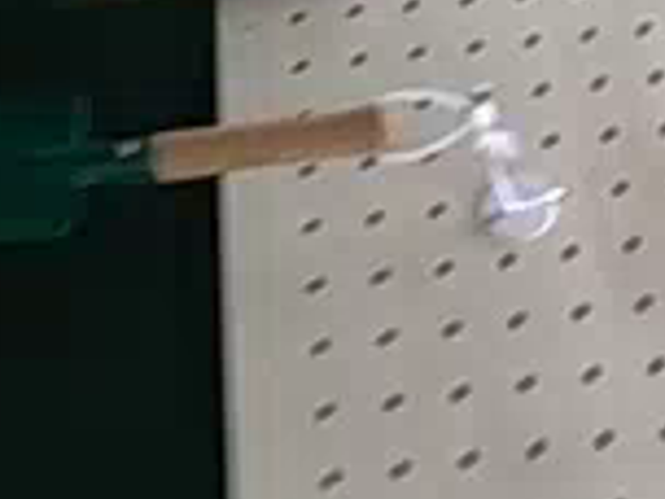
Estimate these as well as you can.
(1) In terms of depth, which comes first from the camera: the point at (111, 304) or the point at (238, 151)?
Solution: the point at (238, 151)
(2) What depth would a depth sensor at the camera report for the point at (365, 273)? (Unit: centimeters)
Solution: 43.8 cm
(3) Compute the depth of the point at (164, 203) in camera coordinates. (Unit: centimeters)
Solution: 54.0 cm
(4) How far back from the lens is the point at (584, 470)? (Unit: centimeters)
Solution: 38.9 cm
